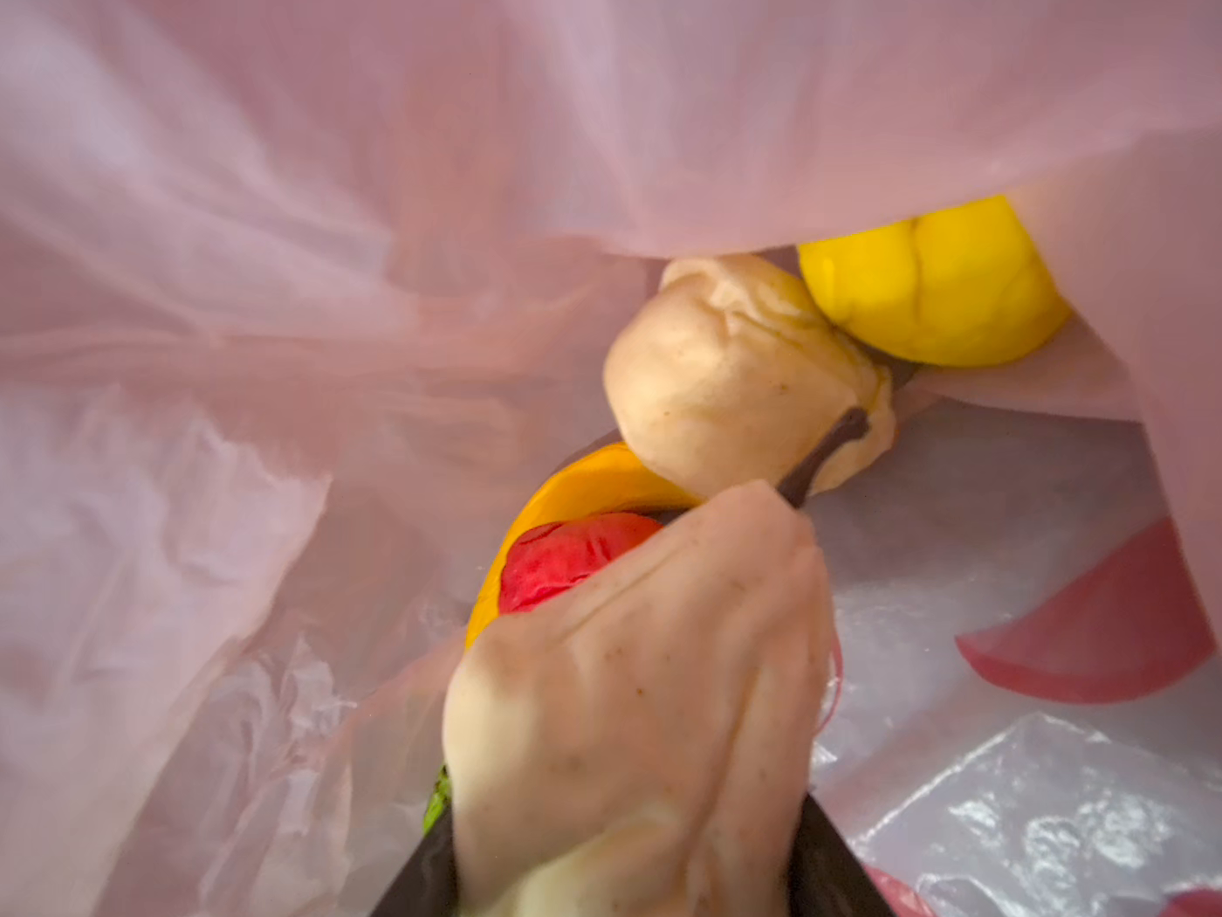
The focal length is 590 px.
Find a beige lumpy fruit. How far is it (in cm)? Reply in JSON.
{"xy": [635, 715], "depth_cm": 8.0}
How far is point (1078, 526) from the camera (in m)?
0.15
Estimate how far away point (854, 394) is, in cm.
14.8
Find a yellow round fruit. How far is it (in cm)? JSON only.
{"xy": [942, 279], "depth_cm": 12.4}
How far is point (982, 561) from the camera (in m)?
0.16
